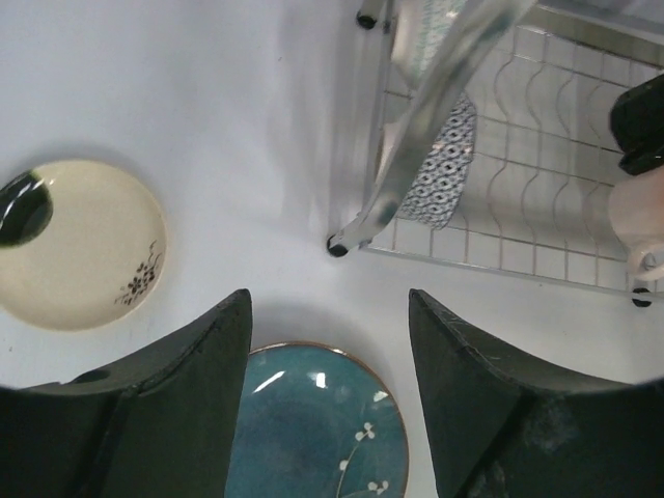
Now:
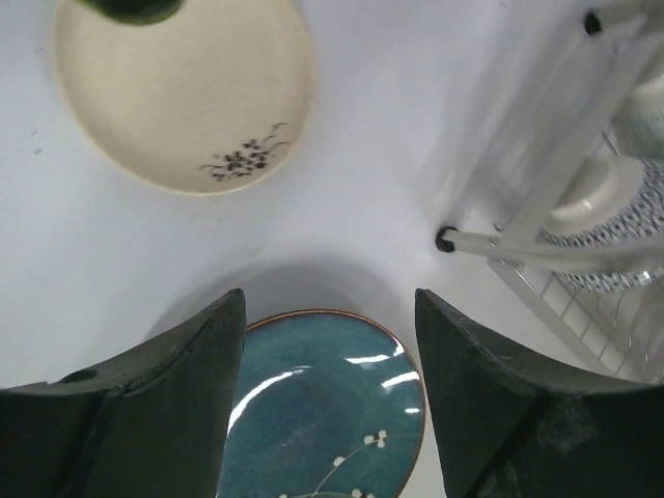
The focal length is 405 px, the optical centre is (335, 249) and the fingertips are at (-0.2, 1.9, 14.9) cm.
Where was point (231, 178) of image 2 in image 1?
[136, 298]
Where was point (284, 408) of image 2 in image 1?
[270, 441]
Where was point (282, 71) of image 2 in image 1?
[135, 209]
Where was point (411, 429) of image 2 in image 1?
[387, 411]
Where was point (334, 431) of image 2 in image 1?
[325, 441]
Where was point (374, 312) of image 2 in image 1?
[306, 334]
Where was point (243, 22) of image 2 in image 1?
[94, 196]
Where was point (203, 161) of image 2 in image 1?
[115, 297]
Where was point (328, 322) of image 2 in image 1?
[269, 357]
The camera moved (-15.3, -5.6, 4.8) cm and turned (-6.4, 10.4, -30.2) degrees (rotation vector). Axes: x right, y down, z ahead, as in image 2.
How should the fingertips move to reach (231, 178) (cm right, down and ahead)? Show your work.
Match in image 1: (136, 298)
Lens distortion: small
Without the rotation = (136, 298) rotated by (6.4, -10.4, 30.2) degrees = (51, 117)
Shift in x = 51 − 231 = -180 px
Pixels from centre = 51 − 335 = -284 px
Depth = (focal length × move right − pixels from centre × move ahead) ÷ shift = (405 × (-15.3) − (-284) × 4.8) ÷ (-180) = (-6196.5 − (-1363.2)) ÷ (-180) = -4833.3 ÷ (-180) = 26.9 cm
Right of the camera = (x − centre x) × depth ÷ focal length = (231 − 335) × 26.9 ÷ 405 = -6.9 cm
Down from the camera = (y − centre y) × depth ÷ focal length = (178 − 249) × 26.9 ÷ 405 = -4.7 cm
Offset = (right, down, depth) − fingertips = (-6.9, -4.7, 26.9) − (-0.2, 1.9, 14.9) = (-6.7, -6.6, 12.0) cm
Would closing now pinch that exact spot? no
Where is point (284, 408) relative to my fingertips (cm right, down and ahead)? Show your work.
Match in image 1: (270, 441)
Lens distortion: small
Without the rotation = (270, 441) rotated by (6.4, -10.4, 30.2) degrees = (118, 322)
Shift in x = 118 − 284 = -166 px
Pixels from centre = 118 − 335 = -217 px
Depth = (focal length × move right − pixels from centre × move ahead) ÷ shift = (405 × (-15.3) − (-217) × 4.8) ÷ (-166) = (-6196.5 − (-1041.6)) ÷ (-166) = -5154.9 ÷ (-166) = 31.1 cm
Right of the camera = (x − centre x) × depth ÷ focal length = (284 − 335) × 31.1 ÷ 405 = -3.9 cm
Down from the camera = (y − centre y) × depth ÷ focal length = (408 − 249) × 31.1 ÷ 405 = 12.2 cm
Offset = (right, down, depth) − fingertips = (-3.9, 12.2, 31.1) − (-0.2, 1.9, 14.9) = (-3.7, 10.3, 16.2) cm
Would closing now pinch that exact spot? no
